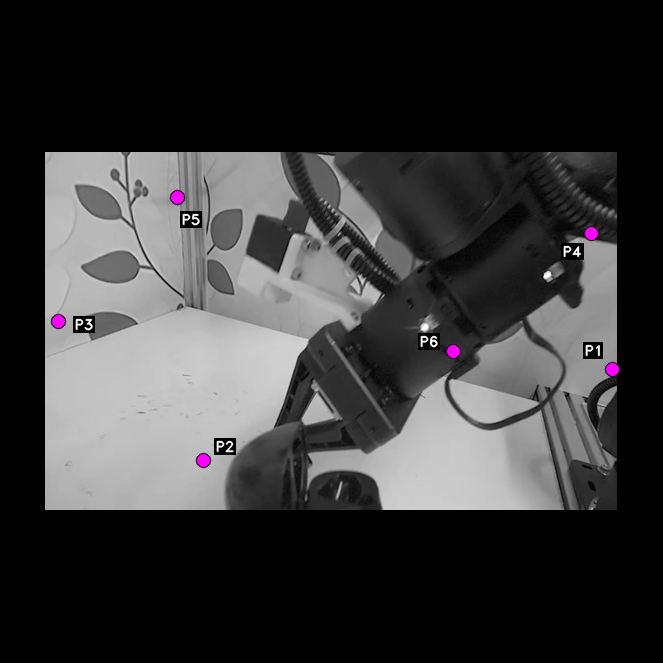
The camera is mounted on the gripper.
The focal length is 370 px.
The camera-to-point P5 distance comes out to 77.5 cm.
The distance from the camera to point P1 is 59.3 cm.
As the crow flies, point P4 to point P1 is 57.6 cm.
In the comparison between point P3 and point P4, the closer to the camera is point P4.
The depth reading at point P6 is 19.2 cm.
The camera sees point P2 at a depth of 39.6 cm.
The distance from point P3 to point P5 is 31.6 cm.
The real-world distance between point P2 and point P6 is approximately 30.9 cm.
